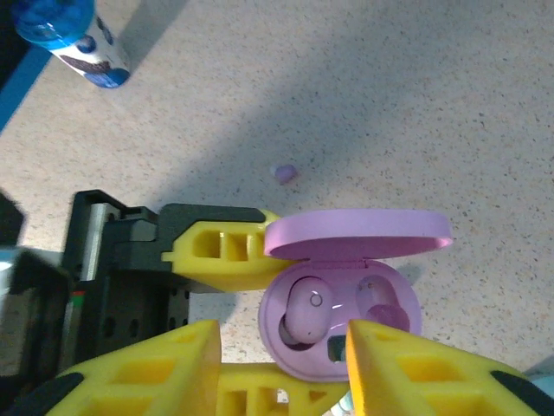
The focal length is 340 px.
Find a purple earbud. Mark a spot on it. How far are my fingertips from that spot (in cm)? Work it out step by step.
Where the fingertips would meet: at (283, 337), depth ≈ 9.3 cm
Purple earbud: at (310, 302), depth ≈ 11.3 cm
Ahead = object depth - fingertip depth = 11.3 - 9.3 = 2.0 cm
Right of the fingertips ≈ 0.9 cm
Down from the fingertips ≈ -0.4 cm
Distance = √(ahead² + right² + down²) = √(2.0² + 0.9² + (-0.4)²) = 2.2 cm
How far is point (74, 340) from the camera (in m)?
0.121
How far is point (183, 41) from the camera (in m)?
0.465
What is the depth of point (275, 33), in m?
0.430
